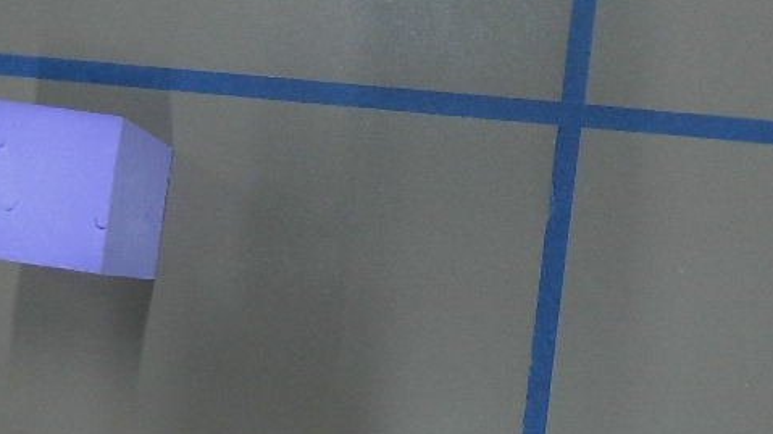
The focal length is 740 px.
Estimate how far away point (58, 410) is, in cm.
34.2
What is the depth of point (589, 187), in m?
0.325
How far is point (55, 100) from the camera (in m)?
0.343
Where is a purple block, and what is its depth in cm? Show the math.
Pixel: (63, 186)
Endpoints: (51, 265), (74, 110)
Span in pixels = √((74 − 51)² + (265 − 110)²) = 157 px
Actual span ≈ 5.8 cm
Distance from the camera = focal length × actual span / span in pixels = 740 × 5.8 / 157 = 27.3 cm
